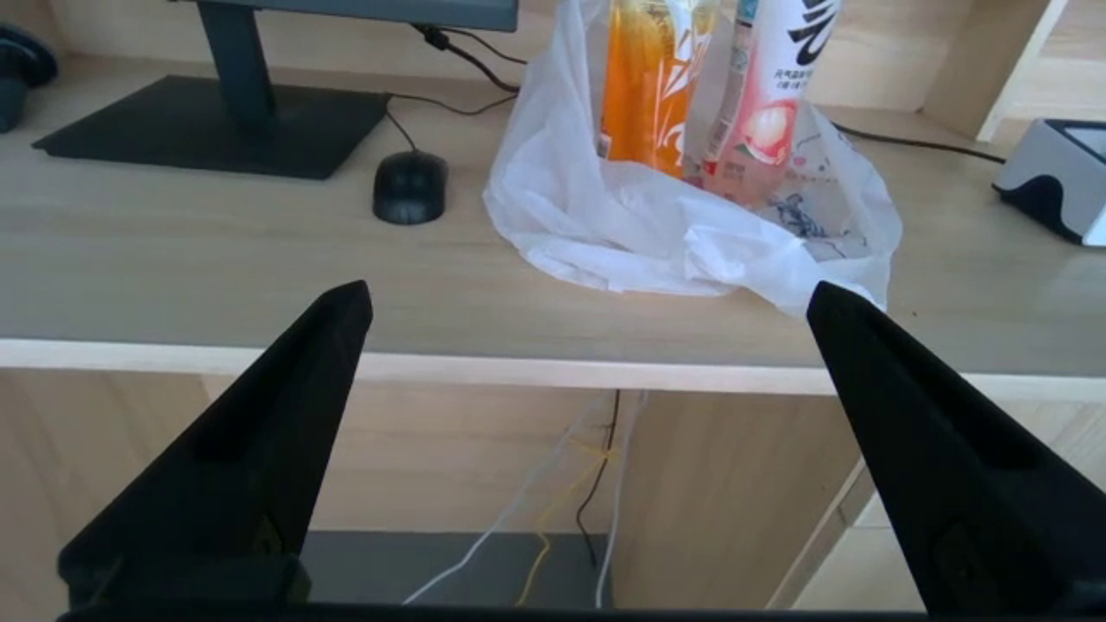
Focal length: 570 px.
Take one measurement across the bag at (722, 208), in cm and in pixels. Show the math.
Real size ≈ 28.6 cm
Edges: (515, 105), (885, 290)
Size in the image = √((885 − 515)² + (290 − 105)²) = 414 px
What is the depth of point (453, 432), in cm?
98.5
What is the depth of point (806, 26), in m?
0.368
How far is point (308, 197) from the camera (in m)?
0.416
